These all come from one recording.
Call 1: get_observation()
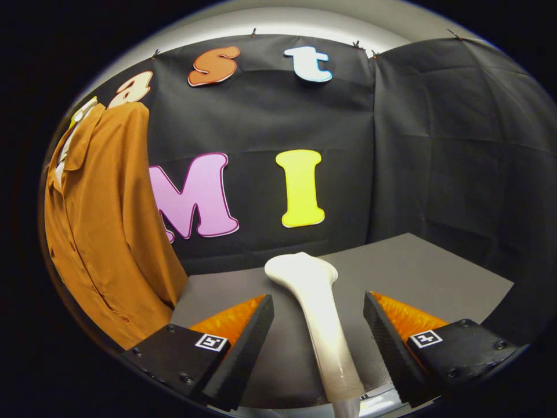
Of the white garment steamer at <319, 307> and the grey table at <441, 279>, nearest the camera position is the white garment steamer.
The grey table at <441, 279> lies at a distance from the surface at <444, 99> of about 0.748 m.
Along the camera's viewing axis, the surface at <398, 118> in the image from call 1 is 0.623 m out.
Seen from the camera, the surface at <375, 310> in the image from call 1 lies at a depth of 0.099 m.
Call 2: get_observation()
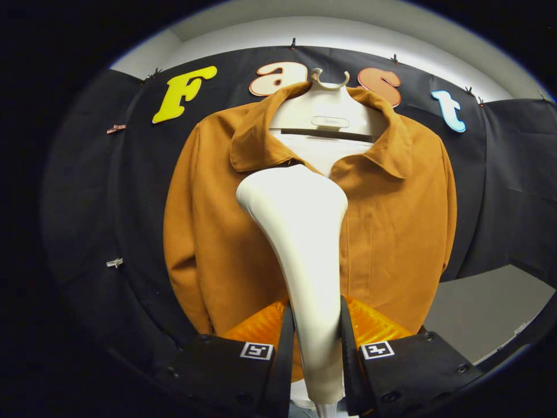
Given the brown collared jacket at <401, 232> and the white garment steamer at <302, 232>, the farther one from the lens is the brown collared jacket.
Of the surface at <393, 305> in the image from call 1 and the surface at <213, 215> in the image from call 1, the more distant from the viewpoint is the surface at <213, 215> in the image from call 1.
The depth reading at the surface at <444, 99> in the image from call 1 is 0.385 m.
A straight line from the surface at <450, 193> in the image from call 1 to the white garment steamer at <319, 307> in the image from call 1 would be 0.699 m long.
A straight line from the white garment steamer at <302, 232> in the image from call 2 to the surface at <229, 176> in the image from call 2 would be 0.143 m long.
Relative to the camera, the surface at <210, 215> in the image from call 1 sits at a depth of 0.611 m.
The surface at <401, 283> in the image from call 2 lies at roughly 0.191 m from the camera.
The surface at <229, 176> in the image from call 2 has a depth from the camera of 0.219 m.
